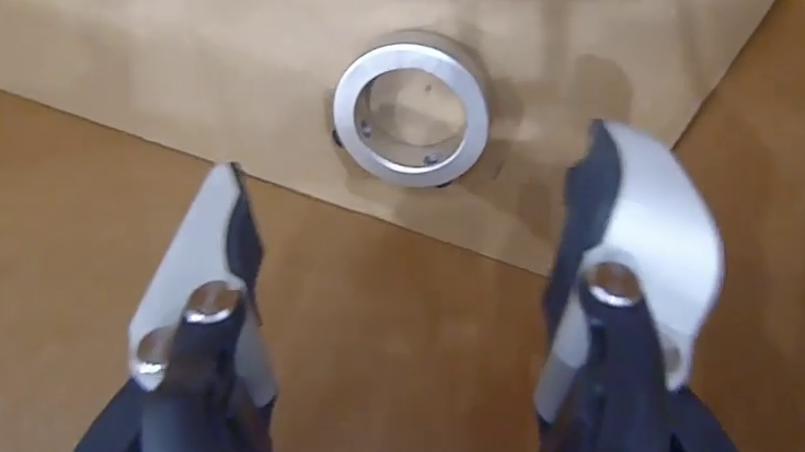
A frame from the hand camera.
Side to side, the width of the large cylindrical bearing is about 0.050 m.
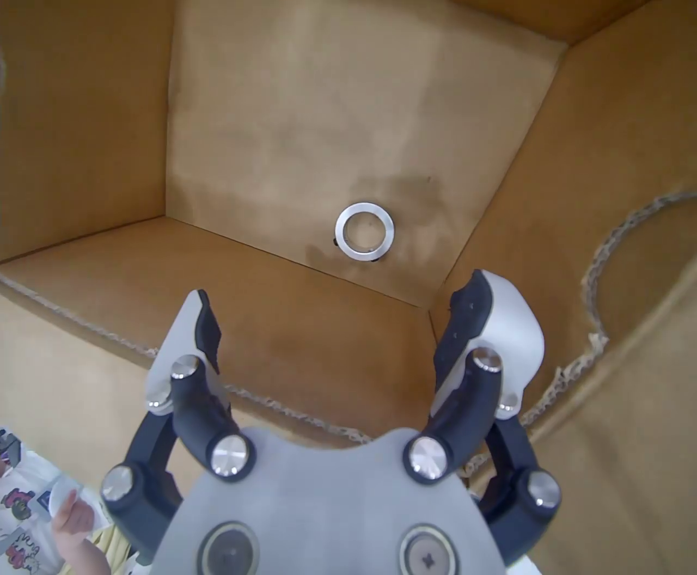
Side to side, the width of the round metal flange at [364, 206] is about 0.050 m.
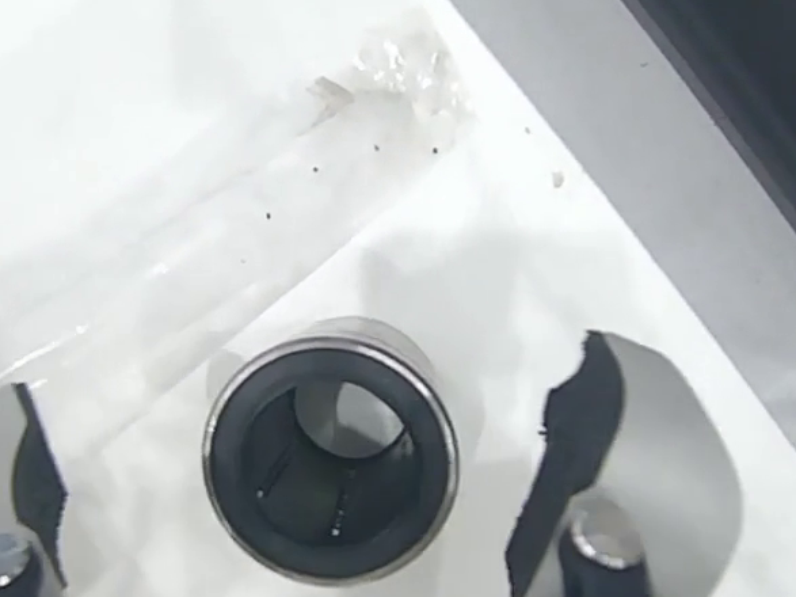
Side to side, the width of the short metal cylinder at [327, 510] is about 0.051 m.
